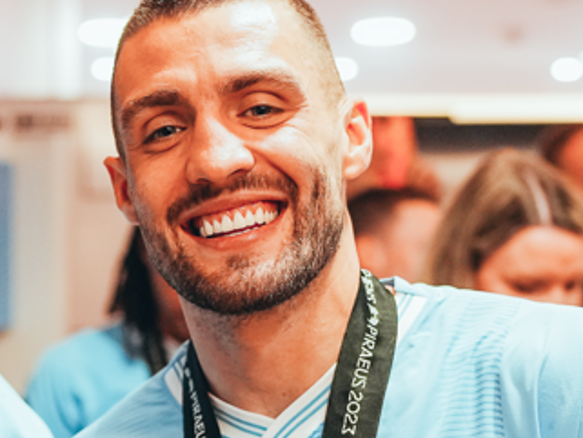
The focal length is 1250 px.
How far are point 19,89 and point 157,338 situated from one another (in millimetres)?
2012

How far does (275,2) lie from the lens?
1508 mm

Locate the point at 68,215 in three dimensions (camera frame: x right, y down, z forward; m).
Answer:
(-0.83, -0.02, 4.62)

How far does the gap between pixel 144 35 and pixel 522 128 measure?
2.93 m

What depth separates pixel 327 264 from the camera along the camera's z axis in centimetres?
147

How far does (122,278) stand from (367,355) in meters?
1.75

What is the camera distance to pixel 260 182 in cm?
142

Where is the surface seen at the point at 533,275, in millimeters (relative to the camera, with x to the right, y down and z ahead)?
(529, 129, 2888)

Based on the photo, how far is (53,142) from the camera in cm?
467

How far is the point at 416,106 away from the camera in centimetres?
455

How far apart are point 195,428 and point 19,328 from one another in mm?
3407

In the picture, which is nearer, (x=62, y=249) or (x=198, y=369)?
(x=198, y=369)

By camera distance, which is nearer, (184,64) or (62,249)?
(184,64)

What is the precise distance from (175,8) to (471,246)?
1592mm

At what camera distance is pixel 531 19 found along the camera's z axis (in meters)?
4.70

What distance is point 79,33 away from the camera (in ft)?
15.4

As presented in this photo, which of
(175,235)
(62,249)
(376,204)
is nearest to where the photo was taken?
(175,235)

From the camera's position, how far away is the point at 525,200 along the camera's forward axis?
2.95 m

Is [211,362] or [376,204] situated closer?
[211,362]

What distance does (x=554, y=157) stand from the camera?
13.8 ft

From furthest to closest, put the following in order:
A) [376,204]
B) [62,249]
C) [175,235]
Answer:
[62,249], [376,204], [175,235]

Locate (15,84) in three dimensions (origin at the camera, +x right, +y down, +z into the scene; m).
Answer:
(-1.09, -0.54, 4.91)

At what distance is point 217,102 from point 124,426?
16.2 inches
